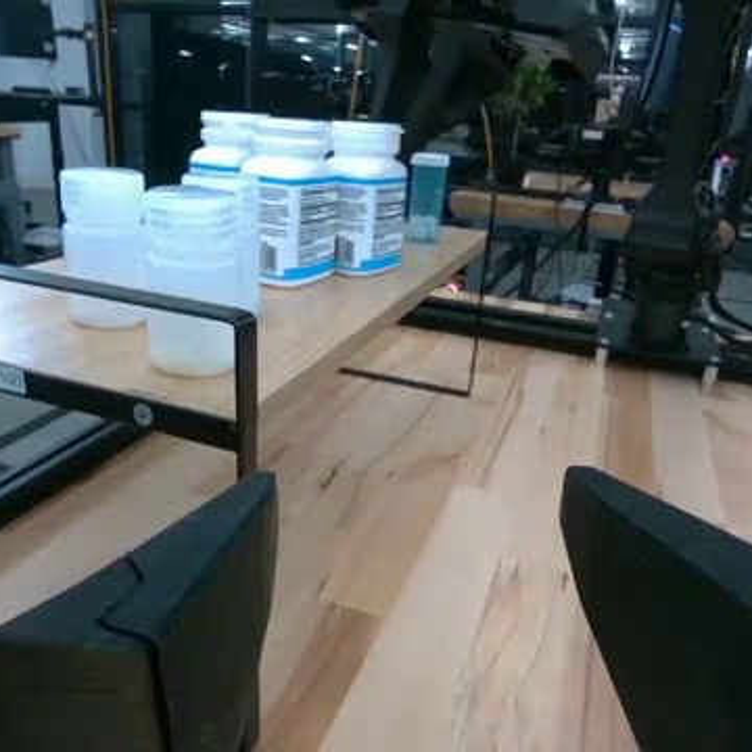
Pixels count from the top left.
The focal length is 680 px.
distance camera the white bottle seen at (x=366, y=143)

36.9 centimetres

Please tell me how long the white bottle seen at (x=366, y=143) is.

8.2 centimetres

